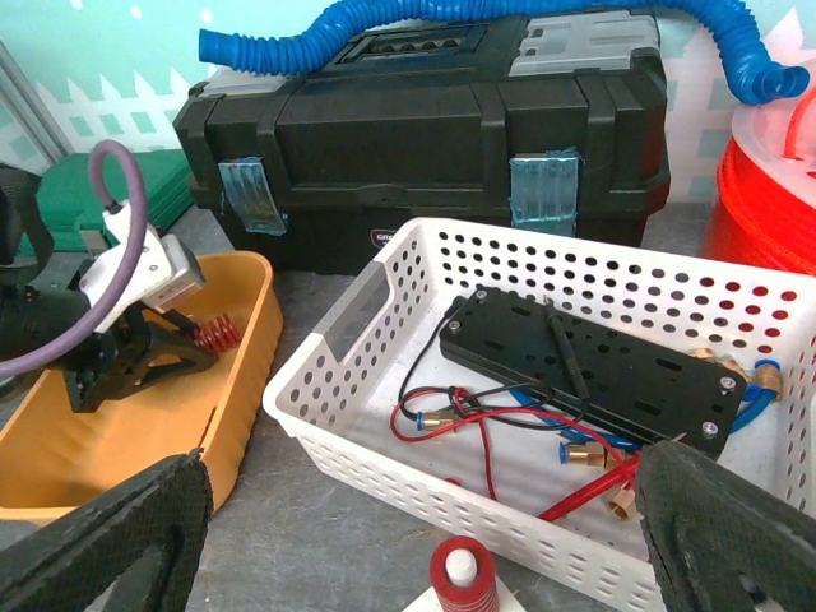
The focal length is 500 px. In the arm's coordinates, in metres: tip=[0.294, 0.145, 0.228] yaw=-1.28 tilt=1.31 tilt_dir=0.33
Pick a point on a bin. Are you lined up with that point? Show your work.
Bin: pixel (249, 383)
Spot straight below the gripper: below the picture
Error right in the picture: about -0.143 m
Error up in the picture: about 0.174 m
Picture right, in the arm's axes = (cos(yaw), sin(yaw)) = (cos(-1.28), sin(-1.28)) = (0.287, -0.958)
Picture up, in the arm's axes = (-sin(yaw), cos(yaw)) = (0.958, 0.287)
Move = error right * picture right + error up * picture up = -0.143 * (0.287, -0.958) + 0.174 * (0.958, 0.287) = (0.126, 0.187) m
New position = tip + move = (0.294, 0.145) + (0.126, 0.187) = (0.420, 0.332) m
Length of the move = sqrt(0.126^2 + 0.187^2) = 0.225 m
Lined up (within 0.02 m)? 0.225 >= 0.02, so no
